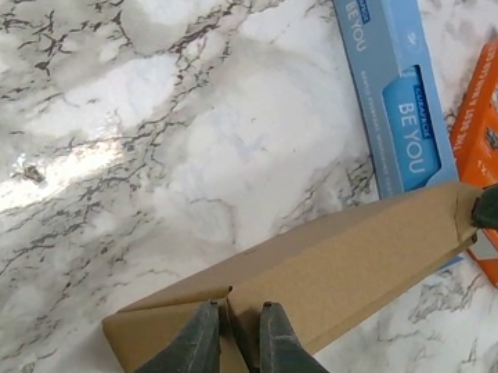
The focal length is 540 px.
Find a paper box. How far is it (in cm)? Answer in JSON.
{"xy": [378, 13], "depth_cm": 29.8}
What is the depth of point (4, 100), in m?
0.195
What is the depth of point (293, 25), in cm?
29.6
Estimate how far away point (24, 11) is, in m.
0.204
